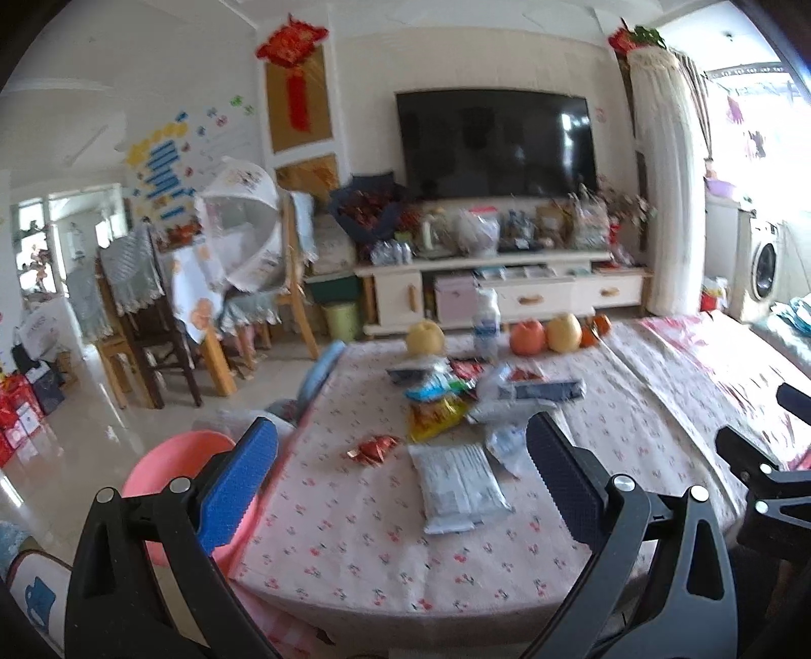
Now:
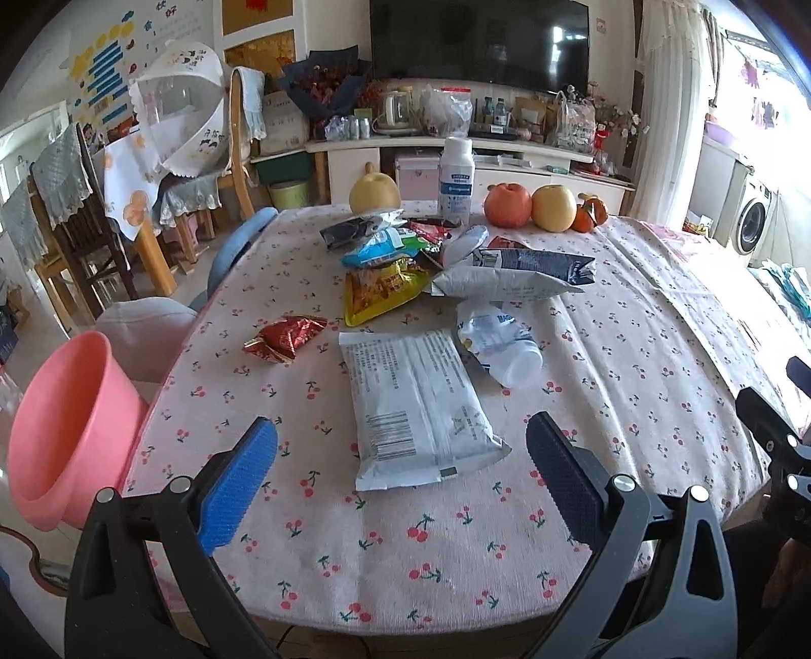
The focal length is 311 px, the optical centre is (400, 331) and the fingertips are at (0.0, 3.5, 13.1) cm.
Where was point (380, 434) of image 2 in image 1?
[438, 503]
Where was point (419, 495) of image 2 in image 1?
[461, 538]
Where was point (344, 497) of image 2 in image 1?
[416, 540]
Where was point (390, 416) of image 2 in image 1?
[444, 494]
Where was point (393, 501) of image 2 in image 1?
[445, 541]
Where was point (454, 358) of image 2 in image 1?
[483, 460]
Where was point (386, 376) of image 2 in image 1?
[441, 472]
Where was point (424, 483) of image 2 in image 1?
[463, 530]
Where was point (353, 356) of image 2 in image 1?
[419, 461]
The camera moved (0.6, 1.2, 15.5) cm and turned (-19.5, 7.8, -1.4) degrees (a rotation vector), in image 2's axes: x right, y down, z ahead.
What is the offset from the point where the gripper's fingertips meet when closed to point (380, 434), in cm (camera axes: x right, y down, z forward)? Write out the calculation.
Same point in image 1: (438, 503)
Lens distortion: too large to triangulate
Estimated depth: about 18.2 cm
Right of the camera: about -1.2 cm
Down from the camera: about 6.3 cm
Offset = (right, down, depth) - fingertips = (-1.2, 6.3, 18.2) - (0.0, 3.5, 13.1) = (-1.2, 2.8, 5.1) cm
Between the fingers? no
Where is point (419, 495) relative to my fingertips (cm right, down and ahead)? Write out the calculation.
Same point in image 1: (461, 538)
Lens distortion: too large to triangulate
Estimated depth: about 17.3 cm
Right of the camera: about 1.2 cm
Down from the camera: about 10.2 cm
Offset = (right, down, depth) - fingertips = (1.2, 10.2, 17.3) - (0.0, 3.5, 13.1) = (1.2, 6.7, 4.2) cm
Between the fingers? no
